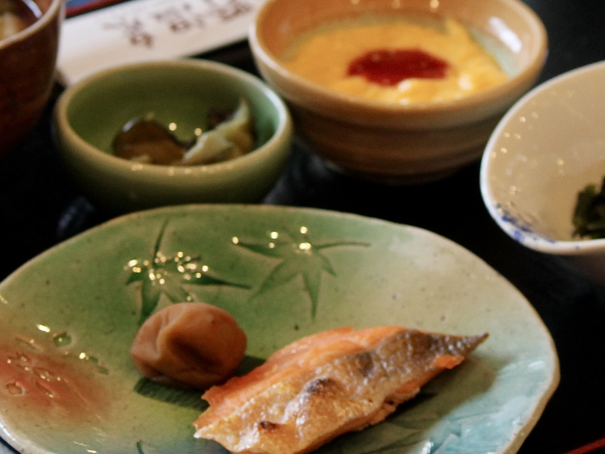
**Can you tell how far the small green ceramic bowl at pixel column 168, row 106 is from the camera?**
~67 centimeters

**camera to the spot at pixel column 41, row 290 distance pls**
~58 centimeters

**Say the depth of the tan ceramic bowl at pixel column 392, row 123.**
~64 centimeters

